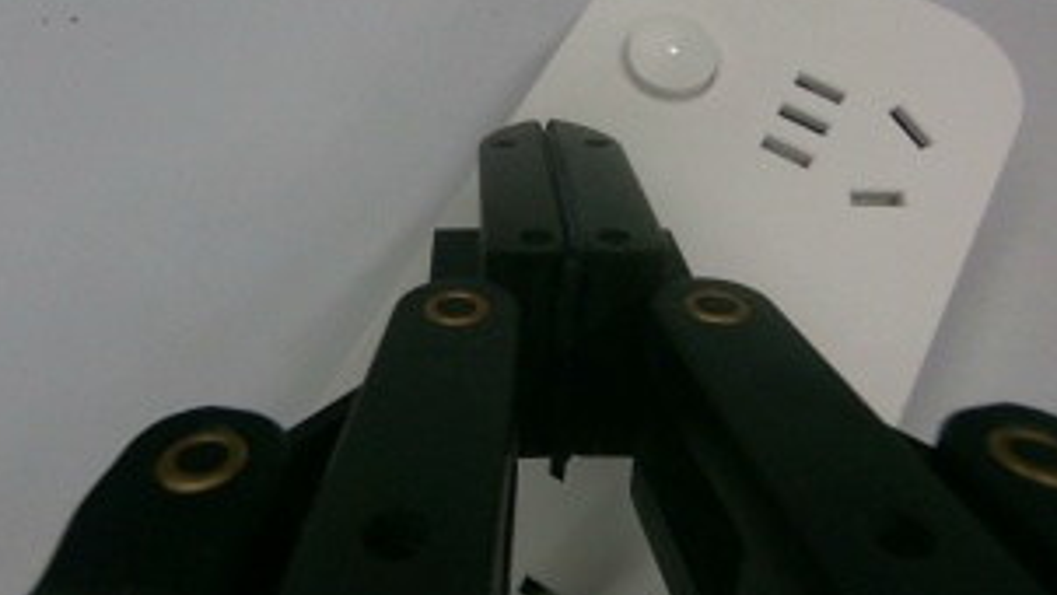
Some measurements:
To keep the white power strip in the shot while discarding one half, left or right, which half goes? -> Left.
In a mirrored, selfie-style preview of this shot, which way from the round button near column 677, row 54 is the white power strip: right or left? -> Left.
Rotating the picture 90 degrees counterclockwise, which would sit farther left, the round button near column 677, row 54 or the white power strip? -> The round button.
